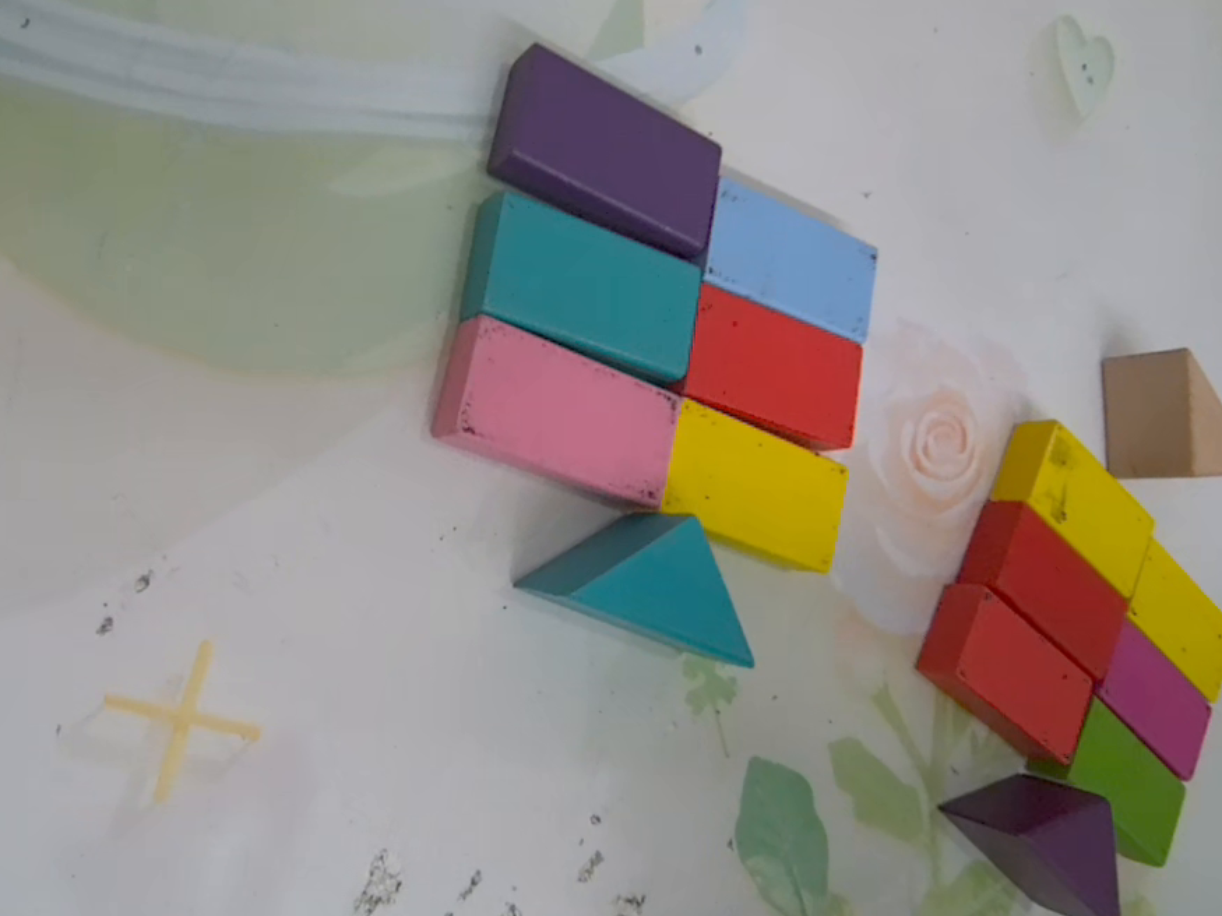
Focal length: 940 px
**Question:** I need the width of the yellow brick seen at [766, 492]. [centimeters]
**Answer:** About 3.1cm.

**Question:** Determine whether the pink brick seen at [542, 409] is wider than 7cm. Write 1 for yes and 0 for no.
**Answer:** 0

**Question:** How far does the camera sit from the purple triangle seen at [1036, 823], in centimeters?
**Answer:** About 28.2cm.

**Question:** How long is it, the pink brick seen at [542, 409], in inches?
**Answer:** About 2.4in.

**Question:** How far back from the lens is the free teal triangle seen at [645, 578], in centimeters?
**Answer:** About 22.2cm.

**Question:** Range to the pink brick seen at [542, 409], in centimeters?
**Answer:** About 22.8cm.

